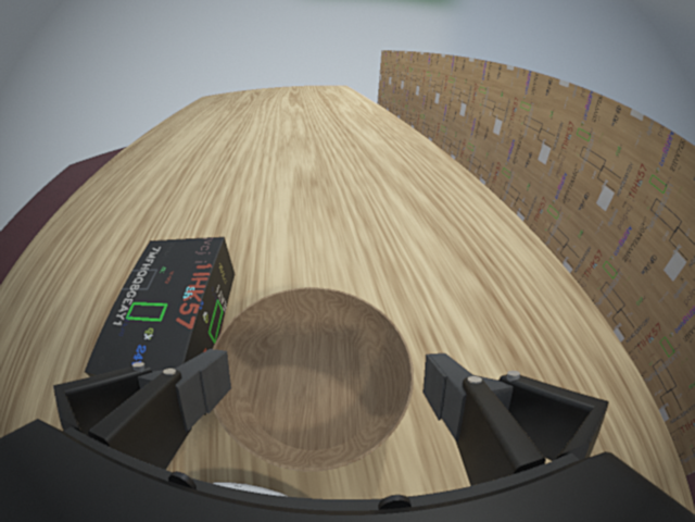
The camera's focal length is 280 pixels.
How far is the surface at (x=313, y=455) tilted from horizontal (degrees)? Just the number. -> 44
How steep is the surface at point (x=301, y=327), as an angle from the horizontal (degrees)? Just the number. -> 44
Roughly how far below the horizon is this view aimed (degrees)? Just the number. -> 42
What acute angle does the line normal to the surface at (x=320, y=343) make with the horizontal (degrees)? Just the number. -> 90
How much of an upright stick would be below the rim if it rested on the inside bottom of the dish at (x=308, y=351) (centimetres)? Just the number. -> 3
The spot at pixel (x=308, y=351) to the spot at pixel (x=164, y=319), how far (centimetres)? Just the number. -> 10
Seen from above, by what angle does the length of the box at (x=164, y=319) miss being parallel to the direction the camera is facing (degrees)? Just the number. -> 7
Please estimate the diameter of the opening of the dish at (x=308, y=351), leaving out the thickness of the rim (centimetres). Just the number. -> 12
